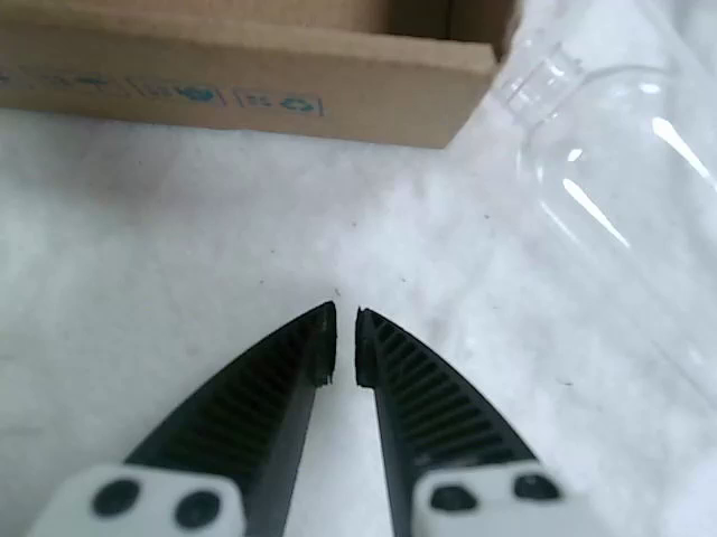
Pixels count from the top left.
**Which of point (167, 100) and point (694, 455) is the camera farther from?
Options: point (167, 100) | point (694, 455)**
point (694, 455)

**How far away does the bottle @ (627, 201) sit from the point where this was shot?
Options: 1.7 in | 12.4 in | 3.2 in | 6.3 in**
6.3 in

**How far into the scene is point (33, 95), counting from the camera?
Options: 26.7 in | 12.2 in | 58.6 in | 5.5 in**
5.5 in

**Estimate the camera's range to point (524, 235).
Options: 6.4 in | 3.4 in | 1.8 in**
6.4 in

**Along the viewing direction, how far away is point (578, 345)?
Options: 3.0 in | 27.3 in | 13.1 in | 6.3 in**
6.3 in

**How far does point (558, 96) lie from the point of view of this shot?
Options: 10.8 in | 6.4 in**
6.4 in

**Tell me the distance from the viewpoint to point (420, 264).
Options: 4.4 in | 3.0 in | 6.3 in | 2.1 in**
6.3 in

